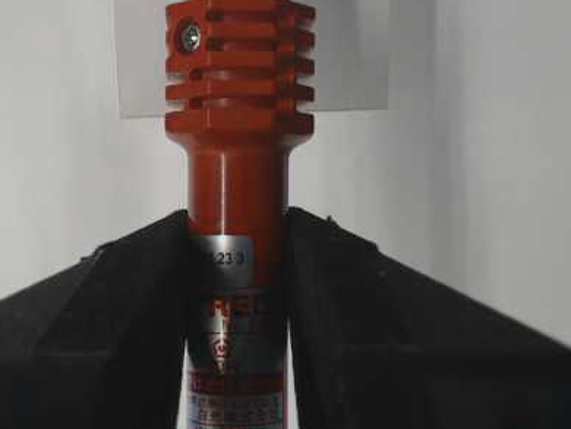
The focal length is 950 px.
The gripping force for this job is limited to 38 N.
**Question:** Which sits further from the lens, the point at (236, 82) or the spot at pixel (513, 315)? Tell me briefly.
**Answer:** The spot at pixel (513, 315), it's more distant.

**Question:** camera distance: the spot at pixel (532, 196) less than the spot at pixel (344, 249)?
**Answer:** no

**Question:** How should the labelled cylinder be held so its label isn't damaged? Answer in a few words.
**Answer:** Grip it gently, without sliding

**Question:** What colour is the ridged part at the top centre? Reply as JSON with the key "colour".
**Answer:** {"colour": "orange-red"}

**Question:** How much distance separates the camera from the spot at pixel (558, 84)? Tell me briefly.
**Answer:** It's 21.5 cm away.

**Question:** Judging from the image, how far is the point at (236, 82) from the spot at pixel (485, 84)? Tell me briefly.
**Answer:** Roughly 8.5 cm in a straight line.

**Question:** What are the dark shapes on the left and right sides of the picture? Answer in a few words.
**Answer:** Black gripper fingers

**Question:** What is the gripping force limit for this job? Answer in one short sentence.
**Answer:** The gripping force limit is 38 N.

